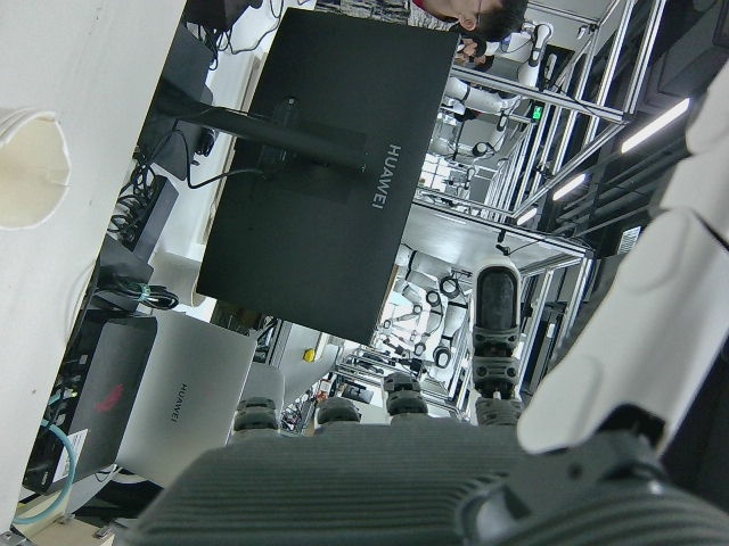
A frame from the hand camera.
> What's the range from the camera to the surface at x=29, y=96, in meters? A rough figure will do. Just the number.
0.48
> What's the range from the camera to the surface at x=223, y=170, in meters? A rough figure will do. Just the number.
1.14
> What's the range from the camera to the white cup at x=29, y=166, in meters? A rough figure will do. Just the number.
0.38
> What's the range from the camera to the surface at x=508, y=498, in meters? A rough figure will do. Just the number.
0.09
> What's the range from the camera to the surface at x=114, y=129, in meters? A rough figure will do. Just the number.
0.61
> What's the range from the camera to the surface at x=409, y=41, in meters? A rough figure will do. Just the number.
0.86
